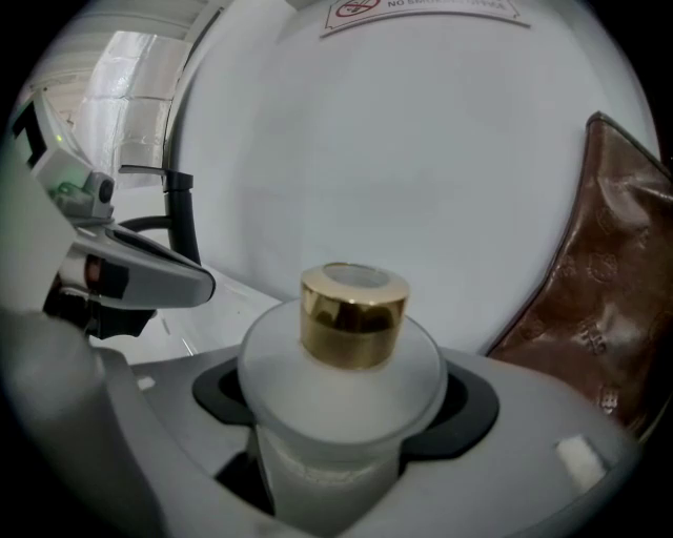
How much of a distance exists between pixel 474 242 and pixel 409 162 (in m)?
0.077

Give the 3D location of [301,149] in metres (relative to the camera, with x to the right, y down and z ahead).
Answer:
(-0.039, -0.123, 0.144)

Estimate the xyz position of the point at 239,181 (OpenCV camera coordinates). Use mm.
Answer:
(-152, -130, 204)

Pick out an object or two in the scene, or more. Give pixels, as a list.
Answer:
- round gold cap [352, 328]

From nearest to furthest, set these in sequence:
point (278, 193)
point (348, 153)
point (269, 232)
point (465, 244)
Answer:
point (465, 244) < point (348, 153) < point (278, 193) < point (269, 232)

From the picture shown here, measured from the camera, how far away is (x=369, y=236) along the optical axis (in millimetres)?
133

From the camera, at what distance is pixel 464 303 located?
106 millimetres

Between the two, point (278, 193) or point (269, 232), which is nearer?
point (278, 193)

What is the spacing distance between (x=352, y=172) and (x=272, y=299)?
167 mm

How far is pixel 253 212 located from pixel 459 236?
23.6 cm

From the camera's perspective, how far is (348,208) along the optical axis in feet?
0.447

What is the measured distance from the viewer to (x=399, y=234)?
0.121 m

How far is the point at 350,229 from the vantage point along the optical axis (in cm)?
14.0

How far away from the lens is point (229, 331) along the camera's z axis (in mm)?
139

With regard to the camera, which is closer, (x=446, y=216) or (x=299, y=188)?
(x=446, y=216)

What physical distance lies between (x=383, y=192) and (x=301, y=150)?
0.102 meters

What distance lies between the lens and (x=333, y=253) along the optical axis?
0.506ft

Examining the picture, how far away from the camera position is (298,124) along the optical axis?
138 millimetres
